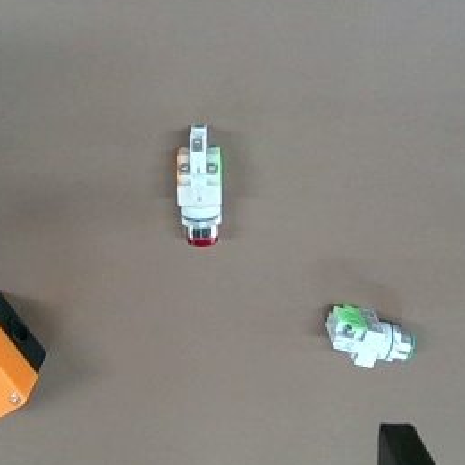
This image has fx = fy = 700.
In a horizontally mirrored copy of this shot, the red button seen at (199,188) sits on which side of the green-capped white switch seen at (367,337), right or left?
right
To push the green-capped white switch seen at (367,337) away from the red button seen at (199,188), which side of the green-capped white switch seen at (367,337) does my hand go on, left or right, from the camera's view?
left
